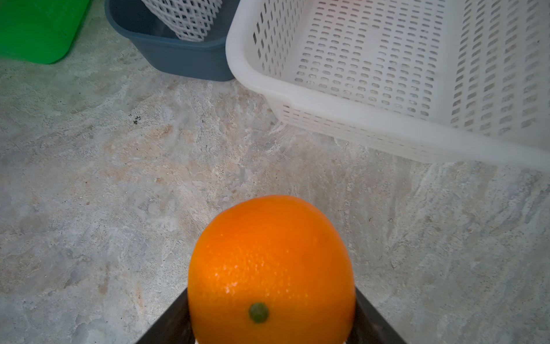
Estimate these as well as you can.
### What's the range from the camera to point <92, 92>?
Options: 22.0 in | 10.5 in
10.5 in

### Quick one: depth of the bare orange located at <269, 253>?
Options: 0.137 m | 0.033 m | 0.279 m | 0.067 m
0.067 m

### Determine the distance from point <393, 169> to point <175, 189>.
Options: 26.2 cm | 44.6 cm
26.2 cm

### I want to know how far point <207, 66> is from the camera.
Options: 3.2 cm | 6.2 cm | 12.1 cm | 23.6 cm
23.6 cm

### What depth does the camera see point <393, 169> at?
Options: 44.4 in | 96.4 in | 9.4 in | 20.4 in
9.4 in

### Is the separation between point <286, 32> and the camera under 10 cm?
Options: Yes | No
No

